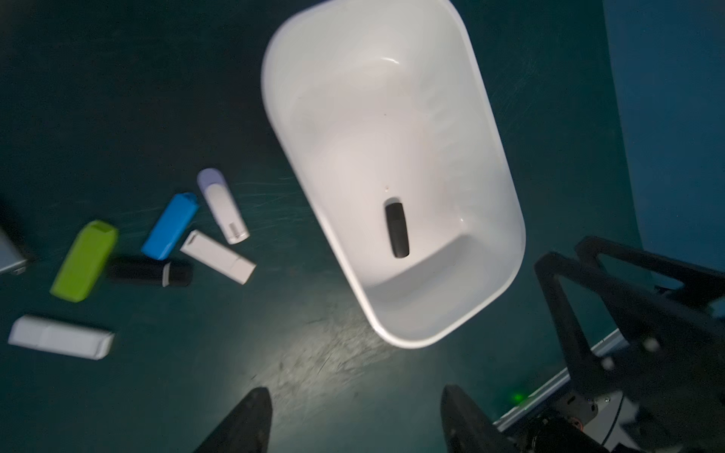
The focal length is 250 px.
end effector to the black usb flash drive axial: 0.171 metres
the black usb flash drive offset from gripper (L/R): 0.038 metres right
